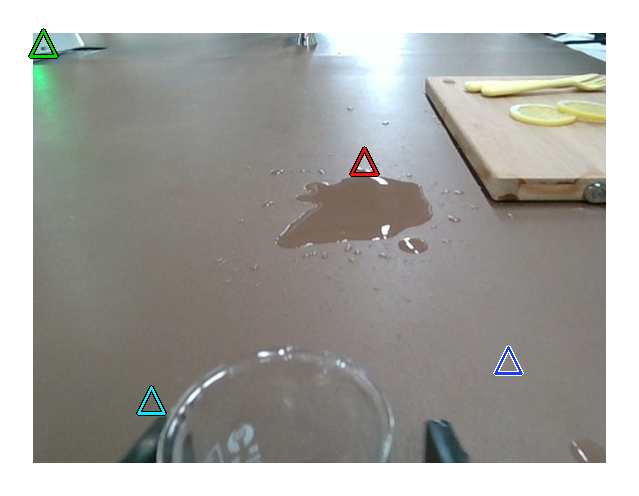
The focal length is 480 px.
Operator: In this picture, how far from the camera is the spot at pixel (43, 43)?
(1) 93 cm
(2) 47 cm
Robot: (1) 93 cm
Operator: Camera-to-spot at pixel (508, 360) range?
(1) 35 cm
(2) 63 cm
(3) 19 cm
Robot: (3) 19 cm
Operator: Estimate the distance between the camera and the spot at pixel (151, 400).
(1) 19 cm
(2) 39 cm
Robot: (1) 19 cm
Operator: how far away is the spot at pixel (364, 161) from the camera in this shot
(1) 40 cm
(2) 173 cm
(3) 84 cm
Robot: (1) 40 cm
